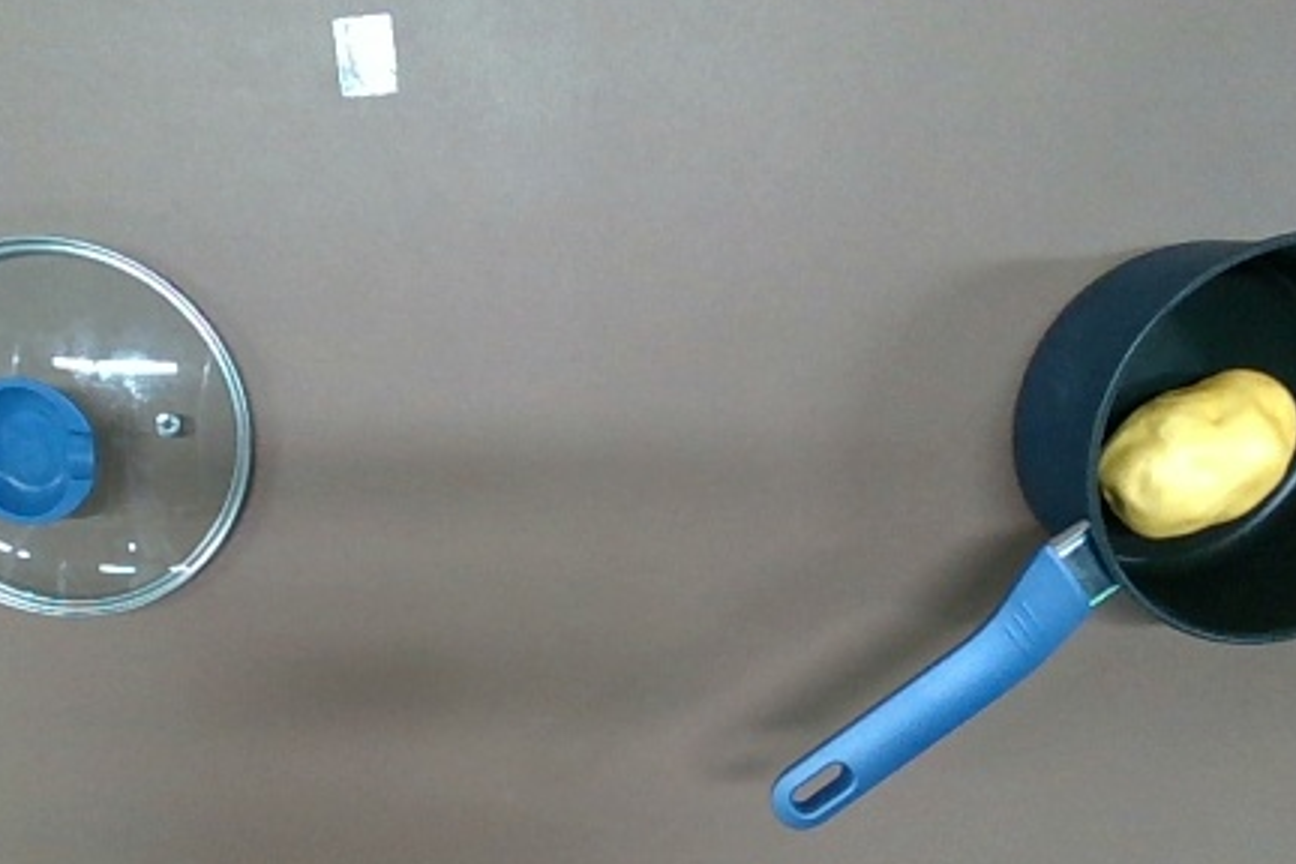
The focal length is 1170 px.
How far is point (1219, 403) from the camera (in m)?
0.497
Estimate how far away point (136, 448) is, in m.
0.524
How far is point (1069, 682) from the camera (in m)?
0.585
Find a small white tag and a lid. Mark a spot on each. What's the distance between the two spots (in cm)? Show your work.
Small white tag: at (367, 58), depth ≈ 48.3 cm
Lid: at (160, 511), depth ≈ 53.3 cm
Offset in the image plane ≈ 21.1 cm
Depth offset = 53.3 - 48.3 = 5.0 cm
Straight-line distance = sqrt(offset in the image plane^2 + depth offset^2) = sqrt(21.1^2 + 5.0^2) = 21.7 cm
